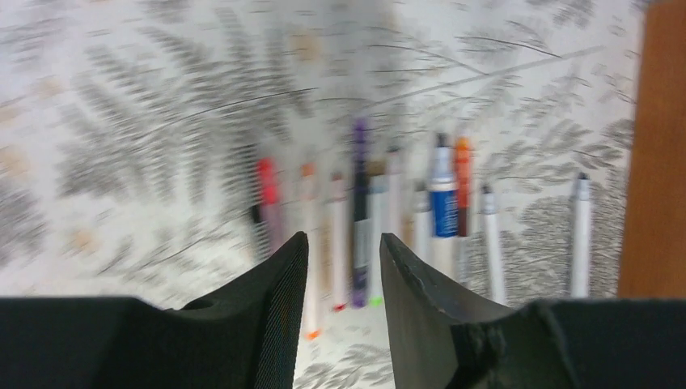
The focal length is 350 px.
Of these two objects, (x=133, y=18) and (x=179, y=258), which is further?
(x=179, y=258)

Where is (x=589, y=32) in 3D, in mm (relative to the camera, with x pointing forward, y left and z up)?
(185, -130, 89)

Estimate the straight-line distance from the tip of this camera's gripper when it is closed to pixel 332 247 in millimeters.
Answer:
67

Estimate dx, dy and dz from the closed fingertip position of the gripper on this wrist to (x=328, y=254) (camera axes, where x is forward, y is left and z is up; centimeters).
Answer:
(6.7, 1.0, -1.6)

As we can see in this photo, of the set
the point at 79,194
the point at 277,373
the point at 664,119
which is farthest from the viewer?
the point at 79,194

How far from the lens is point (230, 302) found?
76mm

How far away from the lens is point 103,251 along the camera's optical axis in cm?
21.6

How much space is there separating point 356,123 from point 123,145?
13.4 cm

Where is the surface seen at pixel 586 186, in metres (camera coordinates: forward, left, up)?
(0.204, -0.141, 0.007)

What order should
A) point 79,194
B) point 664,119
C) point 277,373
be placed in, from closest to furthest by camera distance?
point 277,373 → point 664,119 → point 79,194

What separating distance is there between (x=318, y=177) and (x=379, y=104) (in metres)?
0.054

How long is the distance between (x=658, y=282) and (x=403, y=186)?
15.0cm

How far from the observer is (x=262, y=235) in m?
0.209

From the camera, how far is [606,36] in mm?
186

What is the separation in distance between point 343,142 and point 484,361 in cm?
16.4

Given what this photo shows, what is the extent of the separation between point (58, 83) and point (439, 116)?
21.2cm

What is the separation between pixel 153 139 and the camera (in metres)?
0.199

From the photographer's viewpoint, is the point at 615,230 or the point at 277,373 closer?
the point at 277,373

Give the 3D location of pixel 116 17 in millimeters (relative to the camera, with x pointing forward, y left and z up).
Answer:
(182, 121, 95)

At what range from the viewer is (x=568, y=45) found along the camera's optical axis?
0.187m

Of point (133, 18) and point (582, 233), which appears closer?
point (133, 18)

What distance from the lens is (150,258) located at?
218 mm

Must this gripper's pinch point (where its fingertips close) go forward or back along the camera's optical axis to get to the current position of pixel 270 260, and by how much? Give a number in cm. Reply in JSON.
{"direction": "back", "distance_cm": 4.0}

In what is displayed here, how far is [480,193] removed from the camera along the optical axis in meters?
0.208

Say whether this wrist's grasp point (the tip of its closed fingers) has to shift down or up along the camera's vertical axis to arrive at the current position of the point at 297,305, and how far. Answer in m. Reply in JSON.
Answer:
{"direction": "down", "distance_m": 0.017}

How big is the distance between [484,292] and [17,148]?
29.4 cm

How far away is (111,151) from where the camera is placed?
0.200m
